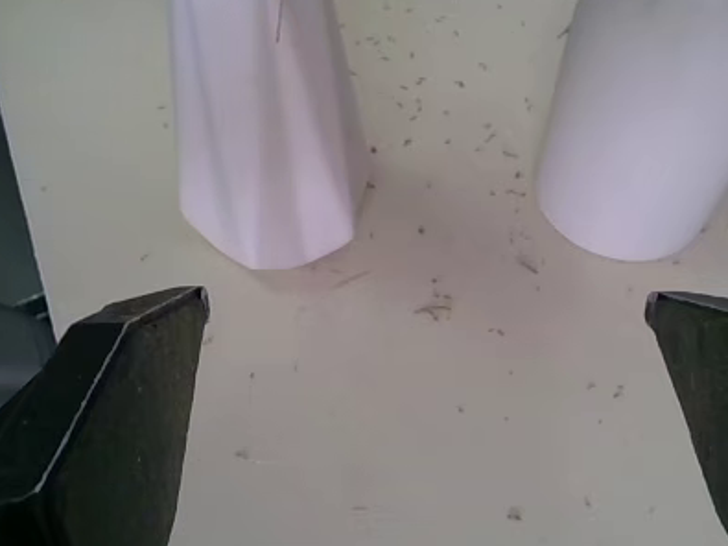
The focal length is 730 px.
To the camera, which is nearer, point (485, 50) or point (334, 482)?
point (334, 482)

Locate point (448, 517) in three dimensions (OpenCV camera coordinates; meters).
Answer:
(0.028, 0.081, 0.247)

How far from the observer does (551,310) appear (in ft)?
0.97

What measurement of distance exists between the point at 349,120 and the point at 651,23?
0.357 ft

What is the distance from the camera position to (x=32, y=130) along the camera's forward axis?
35.0cm

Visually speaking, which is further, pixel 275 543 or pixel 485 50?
pixel 485 50

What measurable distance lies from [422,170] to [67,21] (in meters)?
0.22

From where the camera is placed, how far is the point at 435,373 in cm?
27.8

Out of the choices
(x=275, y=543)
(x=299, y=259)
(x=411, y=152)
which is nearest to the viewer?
(x=275, y=543)

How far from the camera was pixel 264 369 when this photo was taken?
27.7 centimetres

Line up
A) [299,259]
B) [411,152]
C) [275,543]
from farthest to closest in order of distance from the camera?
[411,152] → [299,259] → [275,543]

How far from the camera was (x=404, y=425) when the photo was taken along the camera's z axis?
266 mm

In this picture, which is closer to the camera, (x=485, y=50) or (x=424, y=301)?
(x=424, y=301)

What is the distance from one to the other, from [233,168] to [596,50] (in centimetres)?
13.3

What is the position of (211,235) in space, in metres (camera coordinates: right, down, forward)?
(-0.063, -0.016, 0.300)

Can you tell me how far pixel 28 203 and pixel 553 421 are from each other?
24.0 centimetres

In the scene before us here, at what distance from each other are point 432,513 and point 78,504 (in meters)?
0.20

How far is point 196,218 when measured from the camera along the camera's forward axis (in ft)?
0.97

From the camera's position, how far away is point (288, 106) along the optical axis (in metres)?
0.24

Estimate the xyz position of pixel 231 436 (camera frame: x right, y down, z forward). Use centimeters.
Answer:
(-4.7, 5.8, 26.1)

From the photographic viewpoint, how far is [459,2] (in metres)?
0.42

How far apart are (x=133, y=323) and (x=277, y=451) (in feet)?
0.61

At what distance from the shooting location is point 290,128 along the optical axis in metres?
0.24
